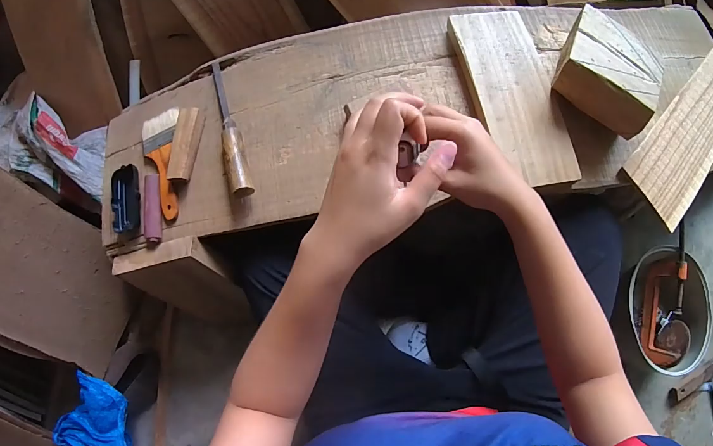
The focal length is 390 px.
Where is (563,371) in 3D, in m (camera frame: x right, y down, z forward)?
(0.215, 0.145, 0.338)

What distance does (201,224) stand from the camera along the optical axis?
0.55m

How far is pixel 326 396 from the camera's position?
502 mm

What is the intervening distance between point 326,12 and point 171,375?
94.6cm

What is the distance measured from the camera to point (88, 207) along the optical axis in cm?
76.3

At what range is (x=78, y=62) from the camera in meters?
0.65

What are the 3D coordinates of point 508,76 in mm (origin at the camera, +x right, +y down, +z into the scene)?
(210, -207, 486)

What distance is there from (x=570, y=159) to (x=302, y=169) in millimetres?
371

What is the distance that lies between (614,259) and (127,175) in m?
0.78

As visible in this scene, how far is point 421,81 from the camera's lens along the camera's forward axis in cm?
54.0

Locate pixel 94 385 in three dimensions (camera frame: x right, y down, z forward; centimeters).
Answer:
(-65.1, 38.1, 74.0)

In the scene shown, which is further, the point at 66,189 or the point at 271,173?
the point at 66,189

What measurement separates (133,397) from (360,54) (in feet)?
2.97

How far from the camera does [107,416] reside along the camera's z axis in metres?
0.74

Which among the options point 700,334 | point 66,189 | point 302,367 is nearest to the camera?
point 302,367

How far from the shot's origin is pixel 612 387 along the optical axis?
299mm

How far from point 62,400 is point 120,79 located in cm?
104.7

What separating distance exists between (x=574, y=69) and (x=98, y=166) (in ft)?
3.02

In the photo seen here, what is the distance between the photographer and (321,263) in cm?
30.9

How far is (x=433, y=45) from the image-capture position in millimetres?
545

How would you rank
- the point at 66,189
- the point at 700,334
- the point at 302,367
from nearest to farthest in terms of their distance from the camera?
the point at 302,367 → the point at 700,334 → the point at 66,189

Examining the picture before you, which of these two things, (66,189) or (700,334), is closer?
(700,334)
